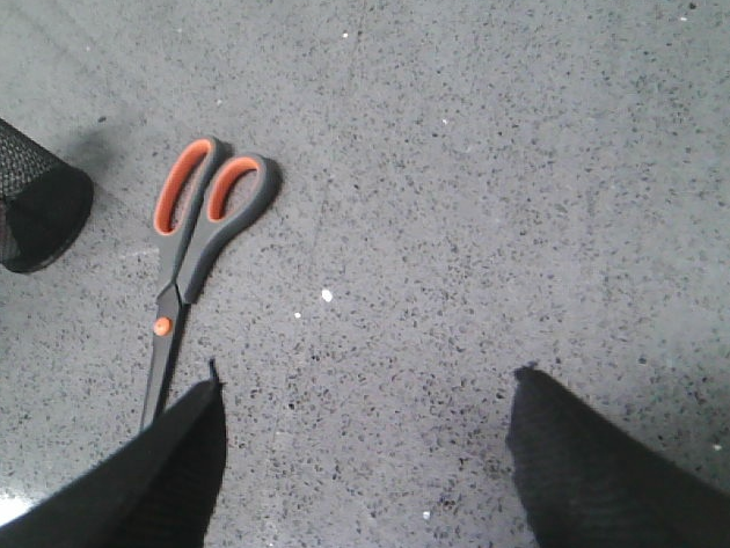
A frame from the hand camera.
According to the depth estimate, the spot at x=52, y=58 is forty-nine centimetres from the camera.
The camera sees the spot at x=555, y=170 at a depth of twenty-six centimetres.
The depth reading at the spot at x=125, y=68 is forty-four centimetres.
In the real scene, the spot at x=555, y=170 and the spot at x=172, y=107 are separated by twenty-seven centimetres, point to point.
